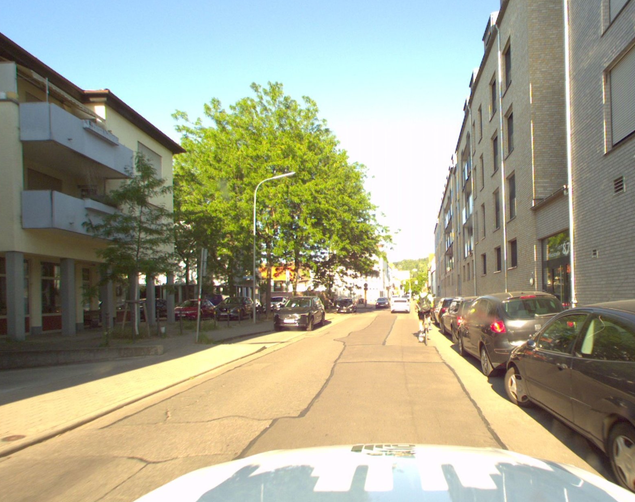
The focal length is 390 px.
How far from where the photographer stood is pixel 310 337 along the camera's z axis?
16.3 metres

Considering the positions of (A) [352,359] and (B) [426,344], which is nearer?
(A) [352,359]

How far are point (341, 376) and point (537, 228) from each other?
10132mm

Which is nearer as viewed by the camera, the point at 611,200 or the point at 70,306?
the point at 611,200

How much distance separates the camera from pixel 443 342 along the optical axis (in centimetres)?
1256

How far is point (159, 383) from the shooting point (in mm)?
8114

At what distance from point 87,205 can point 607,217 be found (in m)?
16.3

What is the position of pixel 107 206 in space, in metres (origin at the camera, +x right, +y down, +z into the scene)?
(-7.62, -1.53, 16.42)

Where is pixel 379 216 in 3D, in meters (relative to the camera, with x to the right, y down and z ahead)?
(5.34, -2.77, 32.49)

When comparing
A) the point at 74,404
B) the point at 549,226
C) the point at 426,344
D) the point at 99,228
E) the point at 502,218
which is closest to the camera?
the point at 74,404

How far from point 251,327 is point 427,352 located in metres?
13.6

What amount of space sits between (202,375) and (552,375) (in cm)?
737

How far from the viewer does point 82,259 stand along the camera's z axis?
660 inches

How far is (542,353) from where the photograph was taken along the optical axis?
4156 millimetres

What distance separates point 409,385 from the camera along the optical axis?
6.31 meters

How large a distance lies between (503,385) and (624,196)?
5390mm

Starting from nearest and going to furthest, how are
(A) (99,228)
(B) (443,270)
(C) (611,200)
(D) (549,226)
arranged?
(C) (611,200), (D) (549,226), (A) (99,228), (B) (443,270)

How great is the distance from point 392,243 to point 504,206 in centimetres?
1487

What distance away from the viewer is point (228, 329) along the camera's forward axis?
2017cm

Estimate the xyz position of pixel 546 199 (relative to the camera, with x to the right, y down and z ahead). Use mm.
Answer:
(7617, -1715, 12251)

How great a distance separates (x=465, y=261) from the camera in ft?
100

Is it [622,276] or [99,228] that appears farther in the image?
[99,228]

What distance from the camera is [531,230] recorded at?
13.8 meters
